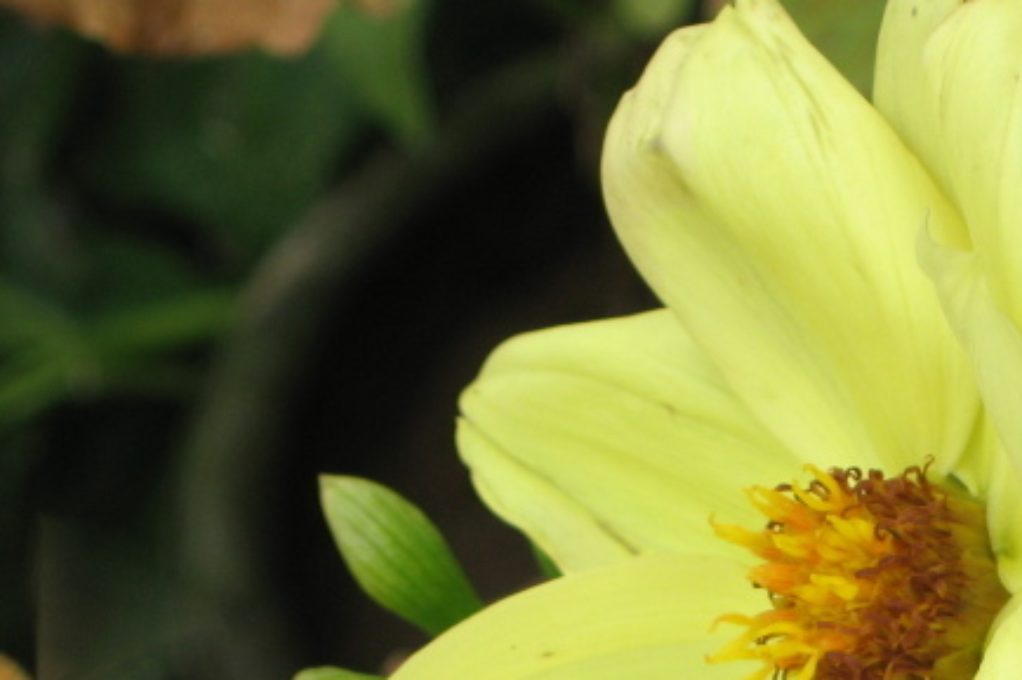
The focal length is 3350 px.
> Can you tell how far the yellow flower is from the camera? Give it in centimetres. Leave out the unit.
19.1
